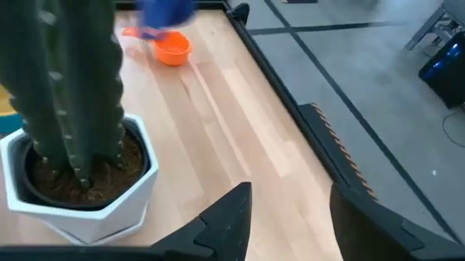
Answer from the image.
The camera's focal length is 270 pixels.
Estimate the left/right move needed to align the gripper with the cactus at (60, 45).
4.5 in to the left
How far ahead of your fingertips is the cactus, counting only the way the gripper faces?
1.9 in
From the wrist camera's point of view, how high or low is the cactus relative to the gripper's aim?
2.2 in up
